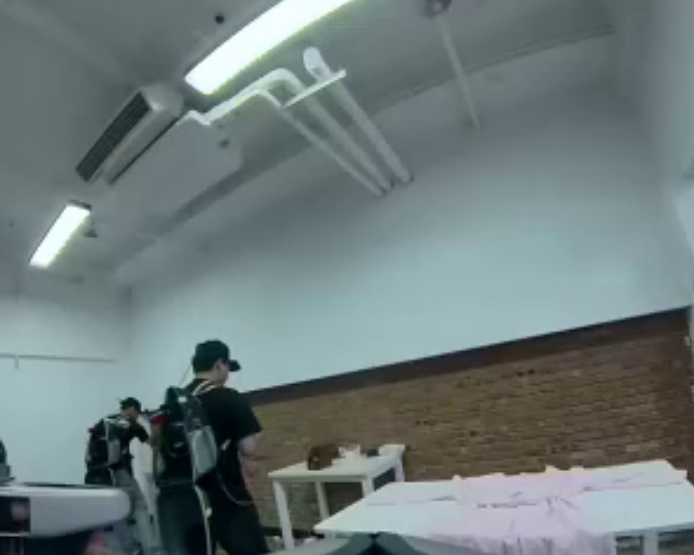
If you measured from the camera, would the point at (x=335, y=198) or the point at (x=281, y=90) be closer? The point at (x=281, y=90).
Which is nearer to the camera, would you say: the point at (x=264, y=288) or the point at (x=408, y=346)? Going with the point at (x=408, y=346).
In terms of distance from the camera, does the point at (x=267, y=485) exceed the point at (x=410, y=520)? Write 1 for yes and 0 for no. 1
